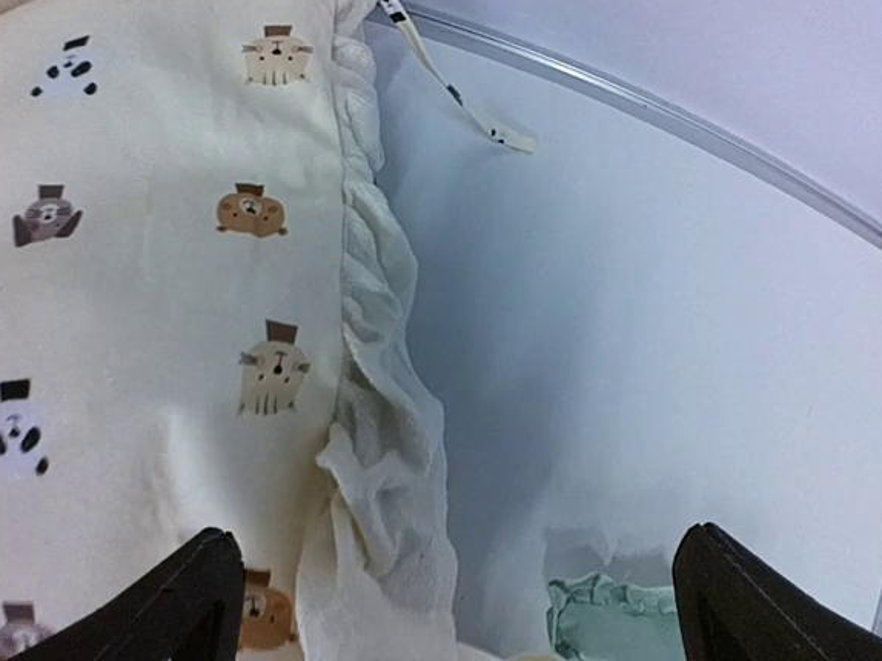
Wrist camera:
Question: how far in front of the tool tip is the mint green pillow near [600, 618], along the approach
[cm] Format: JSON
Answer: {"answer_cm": 7.9}

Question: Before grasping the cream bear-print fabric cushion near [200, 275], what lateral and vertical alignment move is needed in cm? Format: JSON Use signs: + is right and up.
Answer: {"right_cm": -8.8, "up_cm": 2.1}

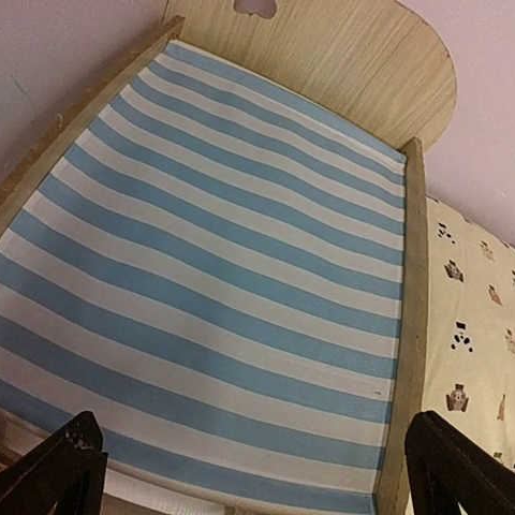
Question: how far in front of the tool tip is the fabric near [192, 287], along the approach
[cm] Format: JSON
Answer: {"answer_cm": 17.1}

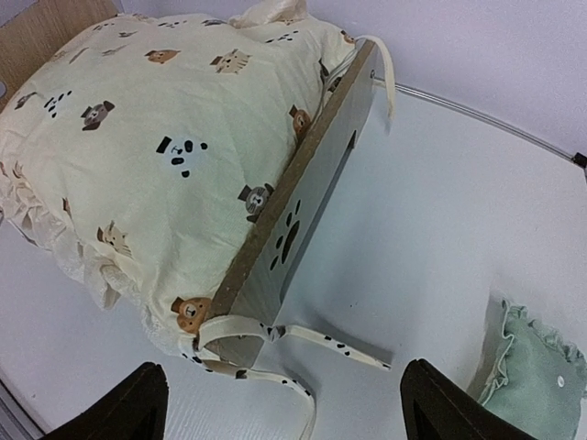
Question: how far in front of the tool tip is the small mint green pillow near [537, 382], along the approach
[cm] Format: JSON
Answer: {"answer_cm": 5.0}

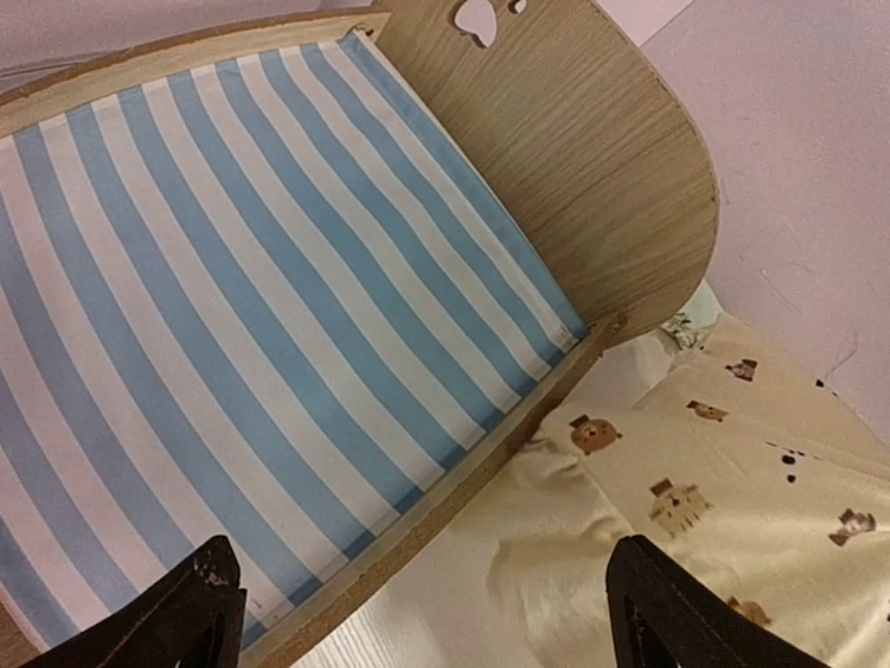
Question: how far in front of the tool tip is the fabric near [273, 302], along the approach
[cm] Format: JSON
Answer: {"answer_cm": 19.0}

